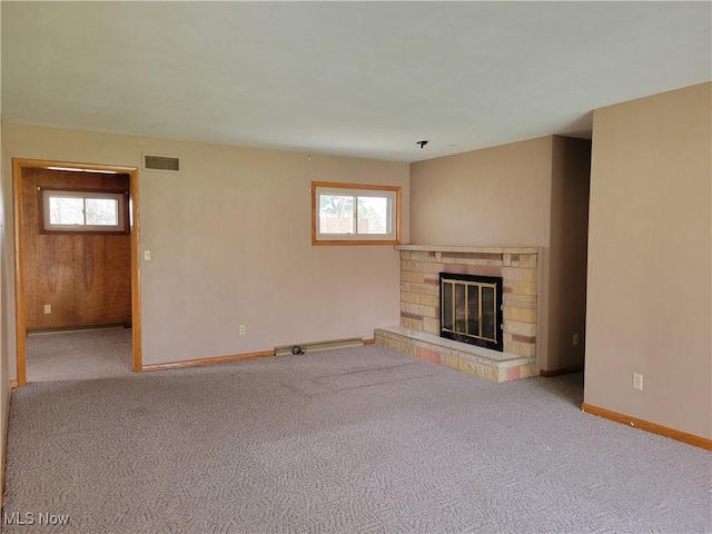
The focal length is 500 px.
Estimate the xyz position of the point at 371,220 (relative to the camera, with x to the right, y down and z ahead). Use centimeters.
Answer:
(19, -58, 631)

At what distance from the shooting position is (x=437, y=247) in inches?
223

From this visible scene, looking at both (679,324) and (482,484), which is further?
(679,324)

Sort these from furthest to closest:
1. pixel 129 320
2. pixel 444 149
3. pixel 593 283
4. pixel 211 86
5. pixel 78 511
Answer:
pixel 129 320
pixel 444 149
pixel 593 283
pixel 211 86
pixel 78 511

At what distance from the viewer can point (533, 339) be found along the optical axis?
479 cm

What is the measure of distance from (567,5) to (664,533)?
2302 mm

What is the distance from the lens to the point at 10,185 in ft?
14.0

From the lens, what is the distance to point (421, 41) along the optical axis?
2416 mm

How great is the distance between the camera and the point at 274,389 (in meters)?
4.35

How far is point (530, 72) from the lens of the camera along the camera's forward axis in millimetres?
2887

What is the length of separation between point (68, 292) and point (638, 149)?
695 centimetres

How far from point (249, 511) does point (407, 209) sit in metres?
4.62

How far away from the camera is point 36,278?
6.78m

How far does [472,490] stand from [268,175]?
3908 millimetres

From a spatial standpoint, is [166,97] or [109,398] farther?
[109,398]

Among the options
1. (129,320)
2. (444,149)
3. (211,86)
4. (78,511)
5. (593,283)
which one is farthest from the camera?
(129,320)

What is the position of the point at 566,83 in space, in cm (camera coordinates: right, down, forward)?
(129, -112, 310)

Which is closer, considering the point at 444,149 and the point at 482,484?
the point at 482,484

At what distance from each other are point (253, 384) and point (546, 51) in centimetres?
346

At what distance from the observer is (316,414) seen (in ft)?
12.3

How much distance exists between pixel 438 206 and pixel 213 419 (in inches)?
142

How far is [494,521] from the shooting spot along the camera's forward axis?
7.63 feet

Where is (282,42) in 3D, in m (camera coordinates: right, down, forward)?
(-0.36, -1.08, 2.44)
